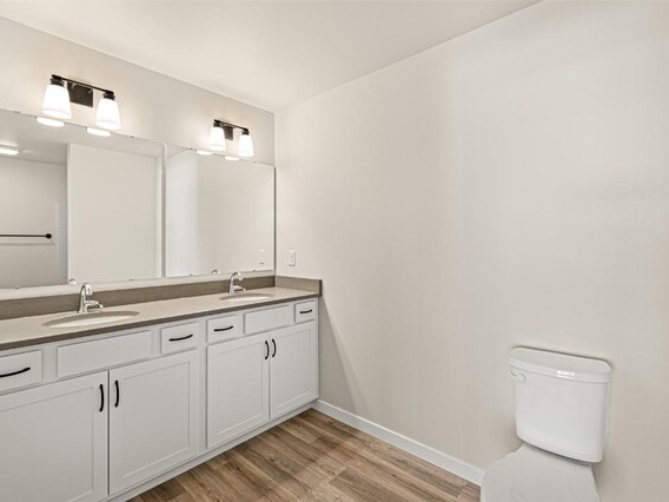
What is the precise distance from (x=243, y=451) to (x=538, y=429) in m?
1.70

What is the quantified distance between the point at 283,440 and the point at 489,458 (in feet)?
4.19

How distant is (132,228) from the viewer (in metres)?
2.29

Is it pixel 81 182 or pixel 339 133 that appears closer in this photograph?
pixel 81 182

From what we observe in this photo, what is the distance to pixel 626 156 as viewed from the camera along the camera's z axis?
141 cm

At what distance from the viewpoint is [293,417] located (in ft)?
8.56

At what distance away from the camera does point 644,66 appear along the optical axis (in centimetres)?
136

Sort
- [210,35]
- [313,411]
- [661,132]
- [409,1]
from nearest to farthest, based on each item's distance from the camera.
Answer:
[661,132] < [409,1] < [210,35] < [313,411]

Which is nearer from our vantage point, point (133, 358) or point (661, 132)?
point (661, 132)

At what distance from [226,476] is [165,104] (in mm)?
2395

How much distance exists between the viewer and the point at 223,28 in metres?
1.88

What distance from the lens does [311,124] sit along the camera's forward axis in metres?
2.72

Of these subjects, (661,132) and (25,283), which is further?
(25,283)

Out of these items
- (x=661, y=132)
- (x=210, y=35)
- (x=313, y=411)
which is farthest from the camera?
(x=313, y=411)

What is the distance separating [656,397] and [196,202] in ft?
9.16

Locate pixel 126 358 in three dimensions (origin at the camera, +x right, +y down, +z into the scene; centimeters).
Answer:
(-102, 53, 172)

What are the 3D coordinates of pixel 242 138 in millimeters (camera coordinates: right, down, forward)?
(-741, -903, 2788)

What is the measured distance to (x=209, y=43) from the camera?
200cm

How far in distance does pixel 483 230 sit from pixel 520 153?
0.41 metres

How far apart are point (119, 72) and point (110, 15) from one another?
457mm

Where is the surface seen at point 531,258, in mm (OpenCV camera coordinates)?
(963, 37, 1664)

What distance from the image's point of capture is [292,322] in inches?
99.2

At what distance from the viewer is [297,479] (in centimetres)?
194
